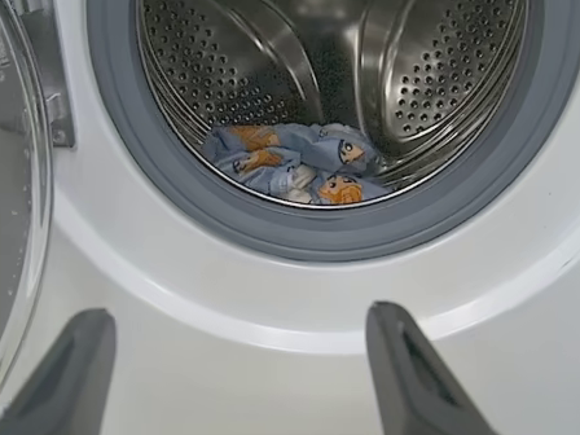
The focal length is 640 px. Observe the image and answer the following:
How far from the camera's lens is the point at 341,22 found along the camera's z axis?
0.75 meters

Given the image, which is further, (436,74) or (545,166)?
(436,74)

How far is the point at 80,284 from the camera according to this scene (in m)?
0.49

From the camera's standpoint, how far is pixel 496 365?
51.7cm

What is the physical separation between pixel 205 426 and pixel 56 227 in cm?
22.5

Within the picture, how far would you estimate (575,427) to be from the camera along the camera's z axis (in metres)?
0.55

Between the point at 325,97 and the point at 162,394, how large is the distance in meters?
0.41

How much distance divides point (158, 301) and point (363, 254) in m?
0.17

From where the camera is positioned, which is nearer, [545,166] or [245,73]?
[545,166]

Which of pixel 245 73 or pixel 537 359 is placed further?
pixel 245 73

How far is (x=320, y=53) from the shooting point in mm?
761

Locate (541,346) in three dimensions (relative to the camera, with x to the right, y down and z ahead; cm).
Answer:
(19.7, 10.2, 50.6)

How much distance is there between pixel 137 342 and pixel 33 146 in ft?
0.84

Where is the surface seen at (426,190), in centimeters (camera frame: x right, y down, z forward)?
(10.2, -1.9, 48.4)

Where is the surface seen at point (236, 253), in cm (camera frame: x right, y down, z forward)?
(-4.3, 2.9, 49.5)

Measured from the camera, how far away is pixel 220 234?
0.49 meters

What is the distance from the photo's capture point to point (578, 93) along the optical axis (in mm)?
432

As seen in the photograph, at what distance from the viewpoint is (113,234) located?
48.6cm

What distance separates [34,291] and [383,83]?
1.844 ft

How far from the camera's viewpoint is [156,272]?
1.644 feet

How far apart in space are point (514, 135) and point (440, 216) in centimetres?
7.8
